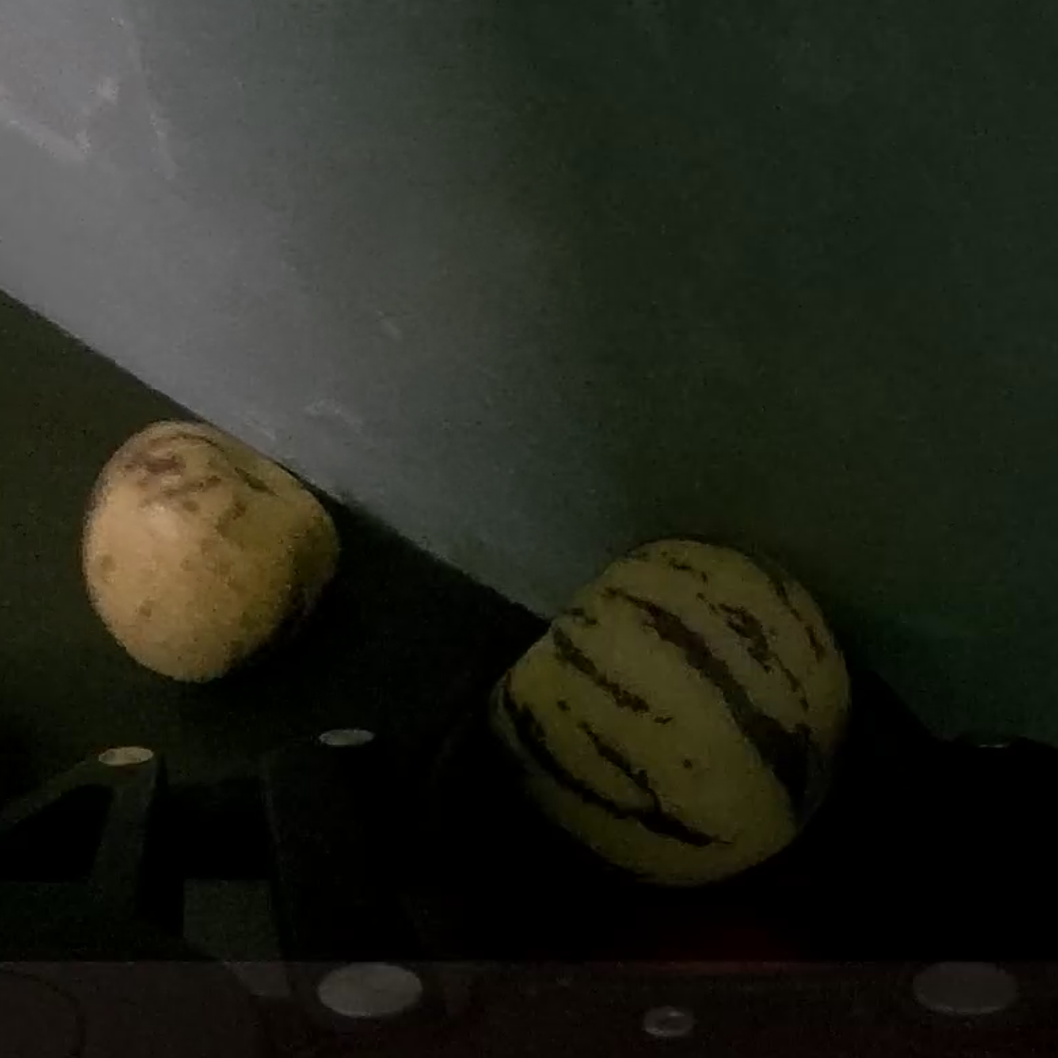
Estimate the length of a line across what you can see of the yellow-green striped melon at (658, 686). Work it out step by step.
Real size ≈ 4.1 cm
Edge pixels: (566, 605), (808, 819)
Size in pixels = √((808 - 566)² + (819 - 605)²) = 323 px
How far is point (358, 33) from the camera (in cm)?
14.1
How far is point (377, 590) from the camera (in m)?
0.222
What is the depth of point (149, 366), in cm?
27.6
